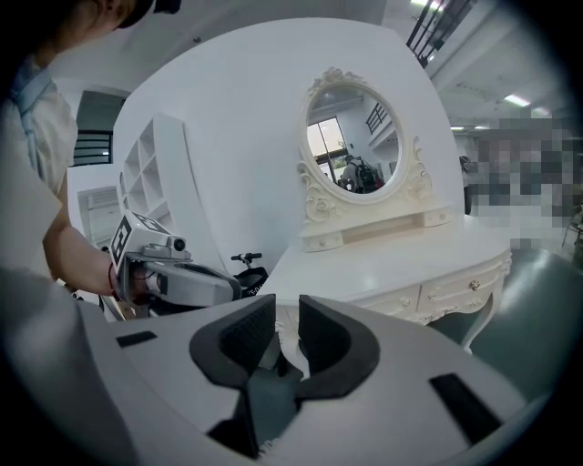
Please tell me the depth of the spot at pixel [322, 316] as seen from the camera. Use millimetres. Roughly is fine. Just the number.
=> 77
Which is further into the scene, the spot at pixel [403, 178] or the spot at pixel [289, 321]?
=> spot at pixel [403, 178]
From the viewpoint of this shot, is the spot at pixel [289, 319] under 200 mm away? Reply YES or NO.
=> NO
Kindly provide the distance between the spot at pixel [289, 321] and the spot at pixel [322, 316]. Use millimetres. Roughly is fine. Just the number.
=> 423
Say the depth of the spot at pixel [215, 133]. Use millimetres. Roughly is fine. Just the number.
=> 710
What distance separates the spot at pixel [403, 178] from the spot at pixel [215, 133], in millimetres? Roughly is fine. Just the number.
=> 1093
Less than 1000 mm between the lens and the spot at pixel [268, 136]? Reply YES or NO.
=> YES
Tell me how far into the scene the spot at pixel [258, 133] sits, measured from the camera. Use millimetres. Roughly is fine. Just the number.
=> 660
